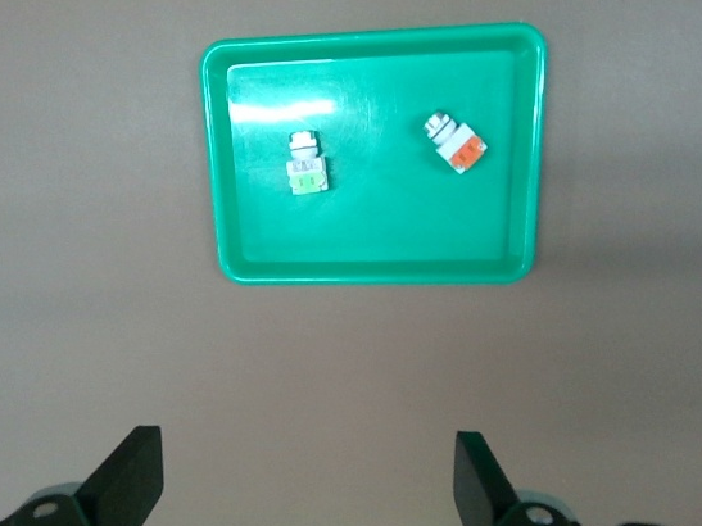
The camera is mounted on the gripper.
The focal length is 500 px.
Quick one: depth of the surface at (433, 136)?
~49.5 cm.
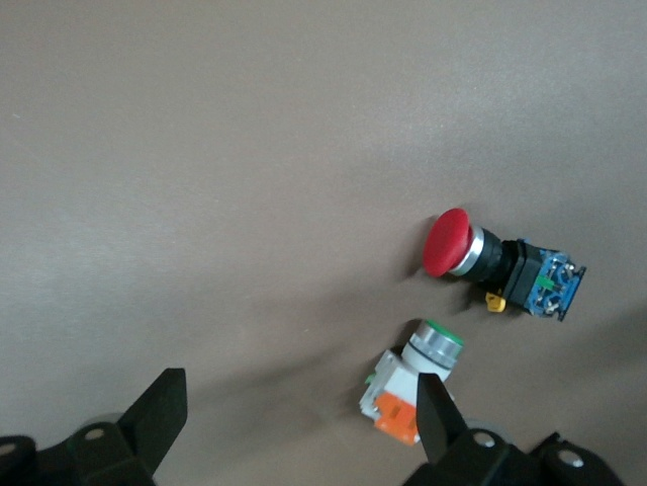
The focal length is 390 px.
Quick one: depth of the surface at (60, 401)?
~22.6 cm.
